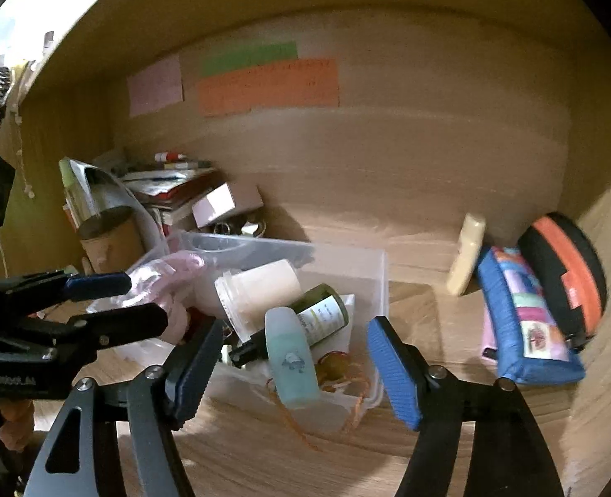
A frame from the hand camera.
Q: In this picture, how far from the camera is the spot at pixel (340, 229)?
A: 354 mm
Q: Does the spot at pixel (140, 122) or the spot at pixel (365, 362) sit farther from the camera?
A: the spot at pixel (140, 122)
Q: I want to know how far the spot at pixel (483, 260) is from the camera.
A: 252 mm
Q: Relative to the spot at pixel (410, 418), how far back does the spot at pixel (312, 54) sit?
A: 184 mm
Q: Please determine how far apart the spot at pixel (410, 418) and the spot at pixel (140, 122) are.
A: 533 mm
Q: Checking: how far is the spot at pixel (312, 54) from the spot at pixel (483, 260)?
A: 318 mm
